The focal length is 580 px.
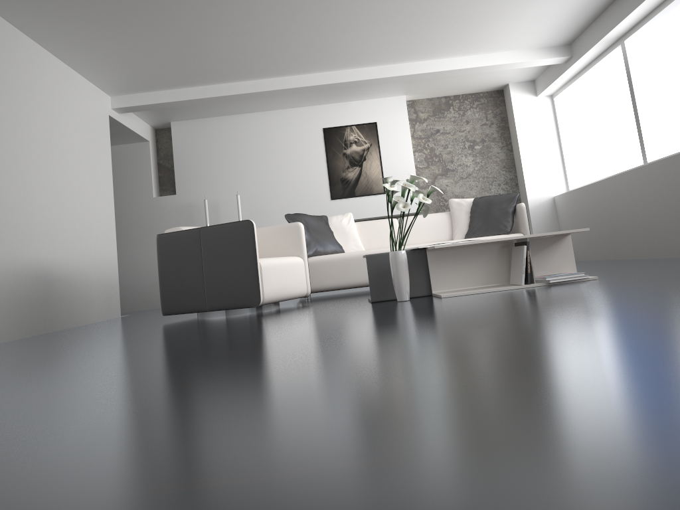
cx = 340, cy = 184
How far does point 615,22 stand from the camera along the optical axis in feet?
18.8

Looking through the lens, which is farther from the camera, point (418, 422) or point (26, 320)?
point (26, 320)

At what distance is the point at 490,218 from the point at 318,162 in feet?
9.66

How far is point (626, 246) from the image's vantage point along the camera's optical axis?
19.7 feet

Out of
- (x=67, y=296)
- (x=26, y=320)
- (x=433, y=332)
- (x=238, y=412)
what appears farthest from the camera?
(x=67, y=296)

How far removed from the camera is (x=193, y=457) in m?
0.85

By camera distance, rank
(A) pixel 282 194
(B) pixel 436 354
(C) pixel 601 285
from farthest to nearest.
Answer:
(A) pixel 282 194, (C) pixel 601 285, (B) pixel 436 354

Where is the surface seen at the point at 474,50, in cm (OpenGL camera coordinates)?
(152, 152, -661)

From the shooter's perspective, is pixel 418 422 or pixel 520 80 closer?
pixel 418 422

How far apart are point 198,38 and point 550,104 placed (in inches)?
196

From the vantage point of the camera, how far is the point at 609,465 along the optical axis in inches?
25.0

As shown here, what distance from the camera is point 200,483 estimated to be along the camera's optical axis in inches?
28.7

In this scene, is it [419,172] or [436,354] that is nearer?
[436,354]

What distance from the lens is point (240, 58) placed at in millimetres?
6037

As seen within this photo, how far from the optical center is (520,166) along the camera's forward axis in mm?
8015

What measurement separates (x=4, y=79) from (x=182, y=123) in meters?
3.54

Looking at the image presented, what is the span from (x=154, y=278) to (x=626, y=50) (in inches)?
246

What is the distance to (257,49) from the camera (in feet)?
19.2

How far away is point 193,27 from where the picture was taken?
5.20m

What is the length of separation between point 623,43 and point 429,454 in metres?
6.24

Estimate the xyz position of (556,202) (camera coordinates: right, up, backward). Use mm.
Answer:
(2889, -241, -7816)

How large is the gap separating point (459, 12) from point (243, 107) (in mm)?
3338

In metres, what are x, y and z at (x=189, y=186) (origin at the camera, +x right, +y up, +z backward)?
(-2.04, -0.02, -7.94)
